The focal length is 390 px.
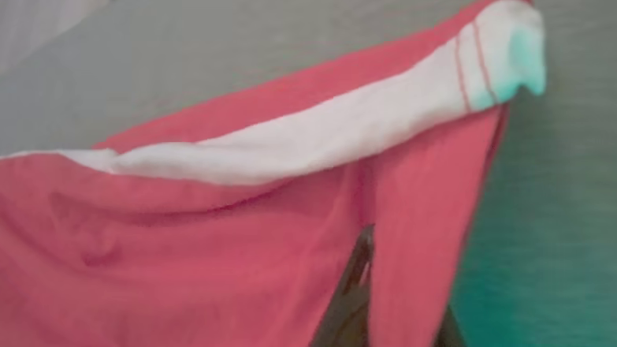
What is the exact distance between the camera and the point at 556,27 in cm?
11.7

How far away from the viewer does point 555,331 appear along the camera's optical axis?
93mm

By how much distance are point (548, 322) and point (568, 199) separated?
3.6 cm

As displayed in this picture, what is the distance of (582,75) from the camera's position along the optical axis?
10.8cm

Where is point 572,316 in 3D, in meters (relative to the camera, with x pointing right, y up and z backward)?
(0.072, -0.039, -0.092)

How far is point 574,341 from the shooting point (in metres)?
0.090

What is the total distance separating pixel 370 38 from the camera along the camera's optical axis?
0.158 metres

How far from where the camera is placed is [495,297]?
104 mm

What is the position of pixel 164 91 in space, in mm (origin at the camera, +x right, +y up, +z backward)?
(-74, 42, -224)

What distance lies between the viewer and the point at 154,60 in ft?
0.790

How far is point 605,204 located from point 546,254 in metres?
0.021

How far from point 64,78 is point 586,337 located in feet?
1.104

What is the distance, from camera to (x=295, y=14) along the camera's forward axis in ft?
0.616

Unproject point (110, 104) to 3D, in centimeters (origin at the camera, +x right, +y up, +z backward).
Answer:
(-11.2, 3.9, -25.1)

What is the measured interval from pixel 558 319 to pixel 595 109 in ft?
0.207

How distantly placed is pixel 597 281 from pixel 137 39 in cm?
27.1

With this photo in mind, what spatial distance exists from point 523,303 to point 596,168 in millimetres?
45

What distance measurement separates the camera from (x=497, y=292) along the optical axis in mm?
105
